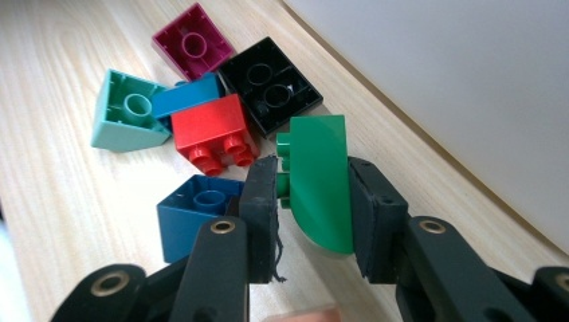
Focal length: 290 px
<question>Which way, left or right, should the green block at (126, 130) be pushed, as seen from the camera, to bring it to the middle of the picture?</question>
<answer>right</answer>
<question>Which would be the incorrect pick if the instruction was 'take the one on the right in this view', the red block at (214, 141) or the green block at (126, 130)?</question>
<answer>the green block</answer>
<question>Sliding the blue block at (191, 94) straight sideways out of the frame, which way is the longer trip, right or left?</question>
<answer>right</answer>
